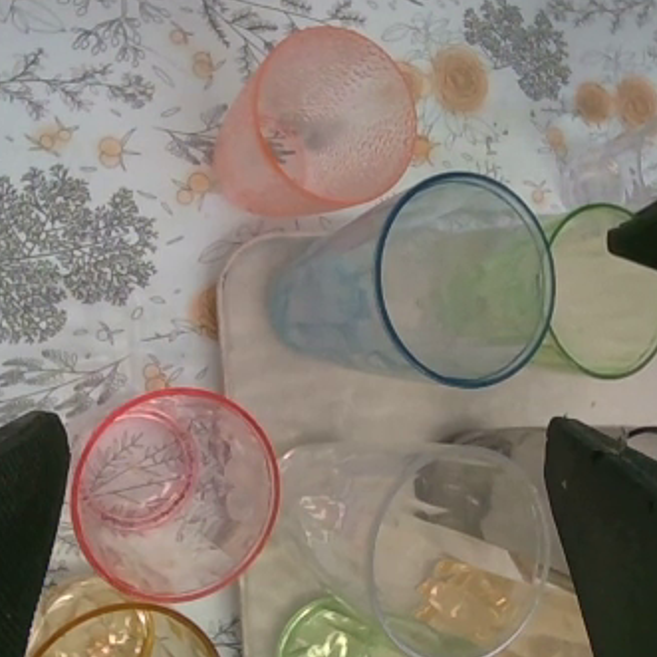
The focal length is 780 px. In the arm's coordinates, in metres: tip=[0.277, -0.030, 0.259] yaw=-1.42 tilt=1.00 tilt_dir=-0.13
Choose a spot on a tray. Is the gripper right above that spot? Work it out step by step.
Tray: pixel (306, 399)
Where the gripper would land: (141, 411)
Error right in the picture ~ 0.106 m
Error up in the picture ~ 0.003 m
Picture right, in the arm's axes = (cos(yaw), sin(yaw)) = (cos(-1.42), sin(-1.42)) = (0.150, -0.989)
Picture up, in the arm's axes = (-sin(yaw), cos(yaw)) = (0.989, 0.150)
Move = error right * picture right + error up * picture up = 0.106 * (0.150, -0.989) + 0.003 * (0.989, 0.150) = (0.019, -0.104) m
Target = tip + move = (0.277, -0.030) + (0.019, -0.104) = (0.296, -0.134) m
Distance to move = sqrt(0.019**2 + (-0.104)**2) = 0.106 m
Lined up (within 0.02 m)? 0.106 >= 0.02, so no
